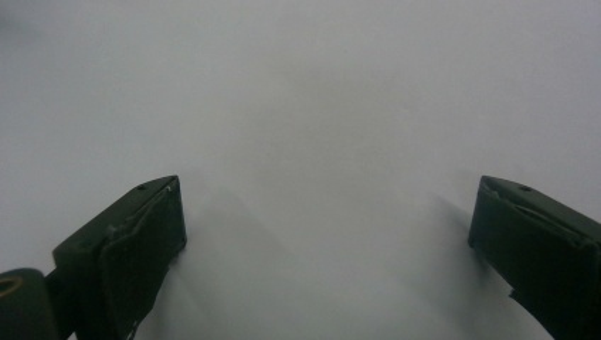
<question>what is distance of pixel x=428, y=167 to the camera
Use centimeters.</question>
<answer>11.6 centimetres</answer>
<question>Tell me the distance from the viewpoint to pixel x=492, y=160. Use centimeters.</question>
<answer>11.6 centimetres</answer>
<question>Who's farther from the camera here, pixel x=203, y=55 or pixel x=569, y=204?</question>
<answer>Pixel x=203, y=55</answer>
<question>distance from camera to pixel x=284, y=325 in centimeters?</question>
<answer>9.5 centimetres</answer>
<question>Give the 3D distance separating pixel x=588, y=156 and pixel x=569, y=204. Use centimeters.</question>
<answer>2.1 centimetres</answer>
